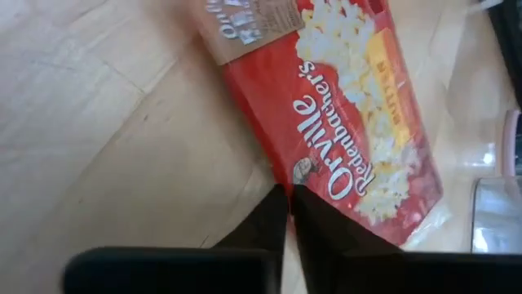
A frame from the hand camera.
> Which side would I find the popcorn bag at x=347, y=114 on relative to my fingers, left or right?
Right.
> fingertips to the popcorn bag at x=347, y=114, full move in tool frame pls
Right: 2.5 cm, up: 3.1 cm, forward: 1.3 cm.
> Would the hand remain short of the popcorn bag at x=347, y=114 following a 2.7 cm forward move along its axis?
No.
